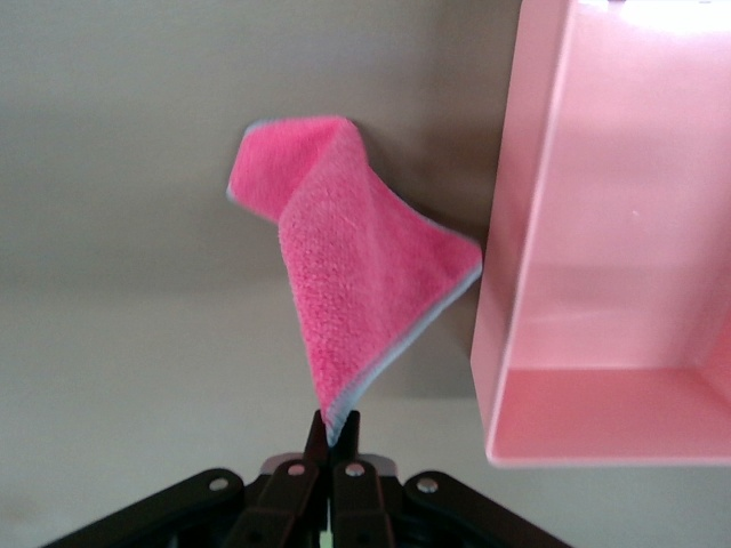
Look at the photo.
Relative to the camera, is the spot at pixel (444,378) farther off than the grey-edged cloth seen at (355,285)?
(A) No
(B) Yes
B
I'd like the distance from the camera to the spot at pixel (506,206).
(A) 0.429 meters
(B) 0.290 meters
B
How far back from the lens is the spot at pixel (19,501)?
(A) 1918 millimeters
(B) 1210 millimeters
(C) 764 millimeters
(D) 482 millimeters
D
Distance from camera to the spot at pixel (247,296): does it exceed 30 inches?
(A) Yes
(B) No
B
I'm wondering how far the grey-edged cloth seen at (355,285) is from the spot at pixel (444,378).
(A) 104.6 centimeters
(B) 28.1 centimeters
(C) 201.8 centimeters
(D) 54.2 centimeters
B
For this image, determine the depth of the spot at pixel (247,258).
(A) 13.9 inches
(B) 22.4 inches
A
